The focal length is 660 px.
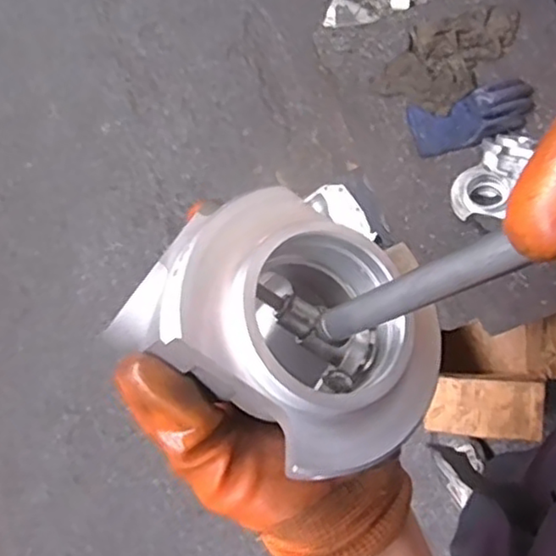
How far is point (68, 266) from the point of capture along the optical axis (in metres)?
1.984

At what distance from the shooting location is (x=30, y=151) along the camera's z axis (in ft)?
6.805

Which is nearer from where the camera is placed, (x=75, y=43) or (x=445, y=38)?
(x=445, y=38)

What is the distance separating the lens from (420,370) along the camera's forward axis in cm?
25.8

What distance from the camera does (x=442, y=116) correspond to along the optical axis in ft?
3.852

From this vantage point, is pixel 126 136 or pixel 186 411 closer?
pixel 186 411

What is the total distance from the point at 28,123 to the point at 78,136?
20.5 cm

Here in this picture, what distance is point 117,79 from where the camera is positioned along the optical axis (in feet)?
6.663

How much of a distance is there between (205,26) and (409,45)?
995mm

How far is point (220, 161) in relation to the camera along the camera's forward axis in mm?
1951

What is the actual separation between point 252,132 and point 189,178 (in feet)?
0.757

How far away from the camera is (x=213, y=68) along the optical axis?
1976 mm

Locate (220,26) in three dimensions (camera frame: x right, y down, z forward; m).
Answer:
(-0.177, -0.783, 2.003)

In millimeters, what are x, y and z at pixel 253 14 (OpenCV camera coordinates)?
(-75, -821, 1992)

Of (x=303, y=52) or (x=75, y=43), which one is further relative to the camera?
(x=75, y=43)

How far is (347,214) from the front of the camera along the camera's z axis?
5.218ft

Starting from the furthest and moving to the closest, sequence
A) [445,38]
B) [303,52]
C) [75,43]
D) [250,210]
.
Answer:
[75,43] → [303,52] → [445,38] → [250,210]

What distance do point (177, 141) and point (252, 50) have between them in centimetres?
35.7

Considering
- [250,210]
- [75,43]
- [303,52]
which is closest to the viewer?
[250,210]

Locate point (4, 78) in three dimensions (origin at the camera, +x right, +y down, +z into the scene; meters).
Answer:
(-0.886, -0.657, 2.191)

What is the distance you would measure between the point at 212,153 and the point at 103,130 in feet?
1.101

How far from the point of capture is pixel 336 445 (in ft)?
0.800

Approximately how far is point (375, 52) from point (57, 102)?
121.9 cm
